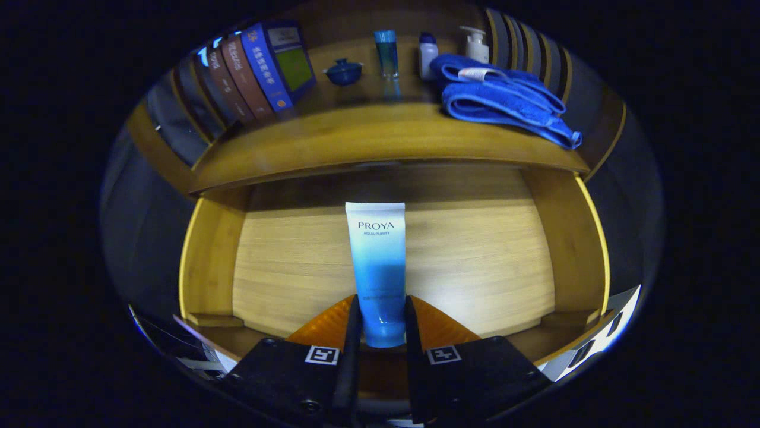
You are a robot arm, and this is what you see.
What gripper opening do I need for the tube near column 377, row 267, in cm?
It's about 3.5 centimetres across.

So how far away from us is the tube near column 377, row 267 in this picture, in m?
It's about 0.126 metres away.

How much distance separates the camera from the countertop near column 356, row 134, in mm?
Around 175 millimetres.

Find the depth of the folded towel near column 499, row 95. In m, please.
Maybe 0.125 metres.

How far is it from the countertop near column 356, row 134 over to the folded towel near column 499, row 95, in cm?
~15.6 centimetres

